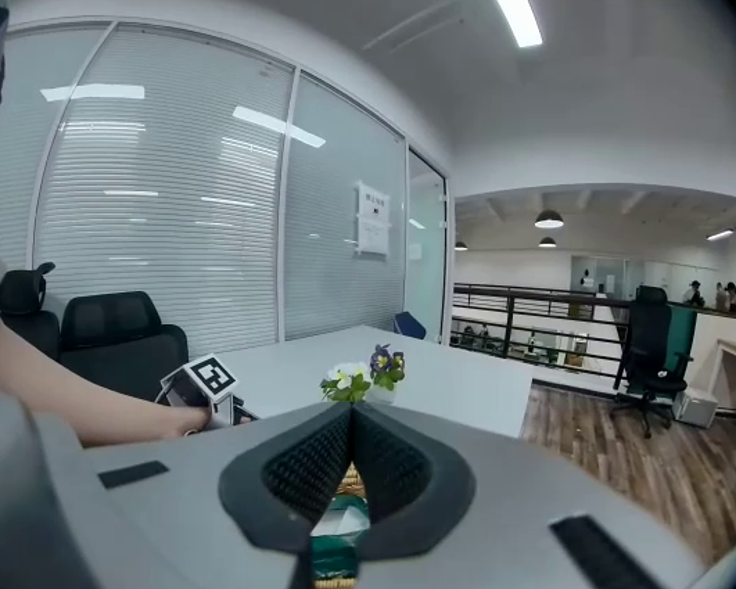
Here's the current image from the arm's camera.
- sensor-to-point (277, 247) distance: 0.952 m
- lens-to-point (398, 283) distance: 1.700 m
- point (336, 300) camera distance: 1.249 m
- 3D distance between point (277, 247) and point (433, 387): 0.893 m
